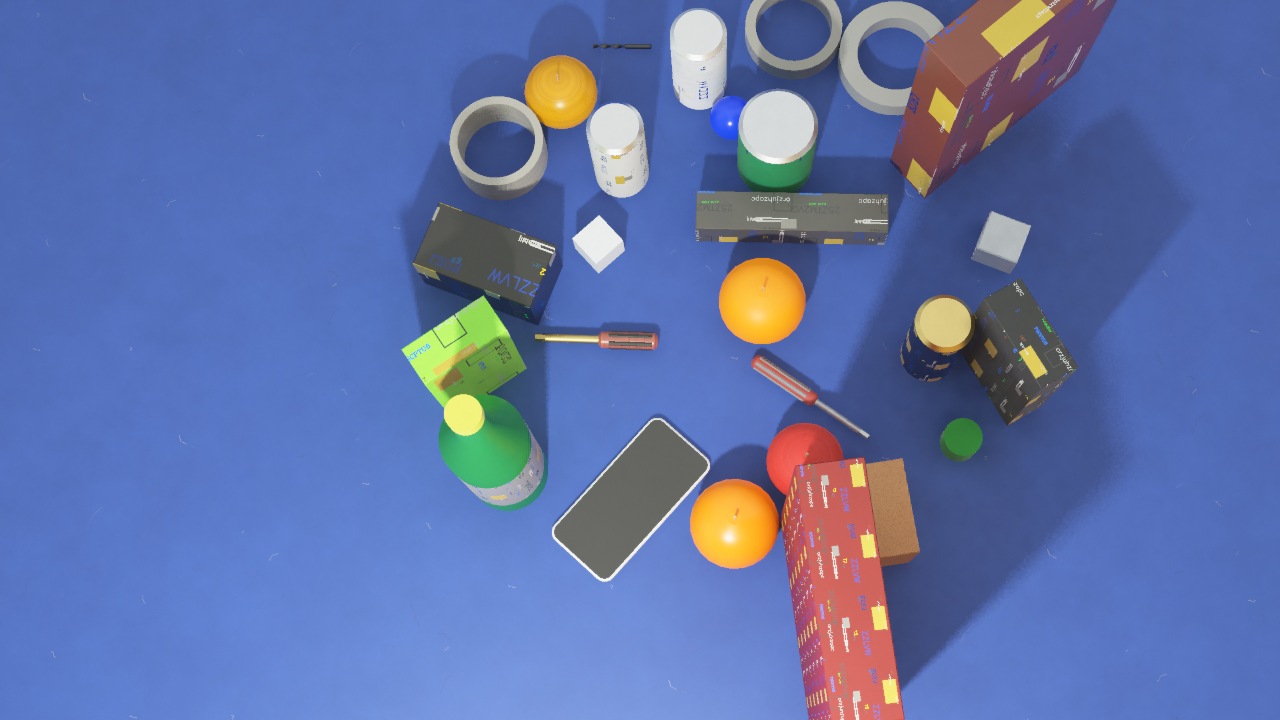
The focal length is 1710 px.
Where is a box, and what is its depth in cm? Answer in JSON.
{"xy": [465, 354], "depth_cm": 150.1}
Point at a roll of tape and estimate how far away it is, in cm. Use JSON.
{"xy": [489, 115], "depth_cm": 169.7}
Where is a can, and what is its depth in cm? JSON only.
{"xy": [937, 337], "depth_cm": 151.2}
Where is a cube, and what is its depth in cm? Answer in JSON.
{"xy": [598, 244], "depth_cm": 164.8}
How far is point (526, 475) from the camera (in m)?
1.515
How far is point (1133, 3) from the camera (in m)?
1.714
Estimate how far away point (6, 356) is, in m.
1.687
